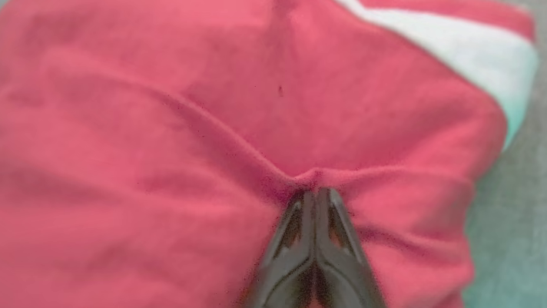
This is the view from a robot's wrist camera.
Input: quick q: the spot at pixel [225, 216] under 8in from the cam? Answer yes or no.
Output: Yes.
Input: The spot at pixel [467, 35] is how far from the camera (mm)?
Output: That's 105mm.
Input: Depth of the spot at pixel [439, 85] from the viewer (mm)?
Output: About 97mm from the camera.
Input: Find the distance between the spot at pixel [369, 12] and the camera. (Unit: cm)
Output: I'd estimate 11.6cm.
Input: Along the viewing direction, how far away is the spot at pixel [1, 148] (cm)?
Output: Estimated at 8.9cm.
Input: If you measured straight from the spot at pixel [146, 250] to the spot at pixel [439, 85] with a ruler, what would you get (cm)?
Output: Roughly 8.0cm in a straight line.
